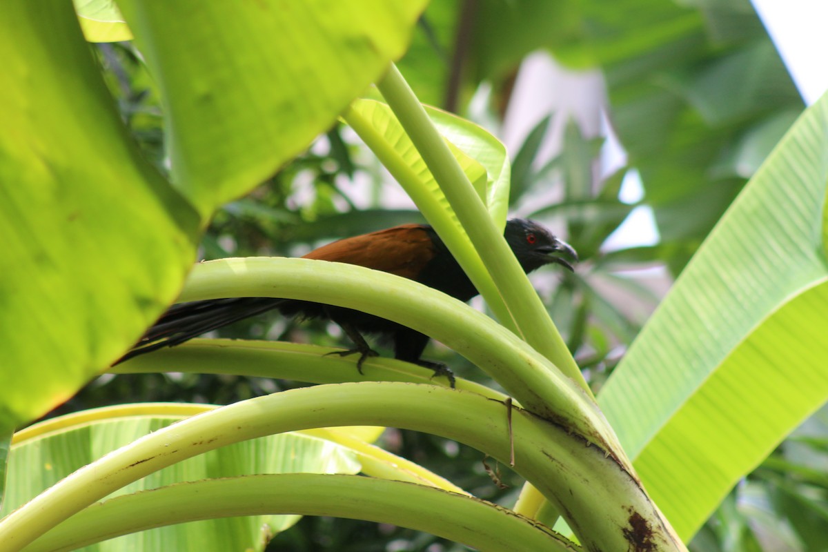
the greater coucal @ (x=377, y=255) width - 10.3cm
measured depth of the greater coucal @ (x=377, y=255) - 90.0cm
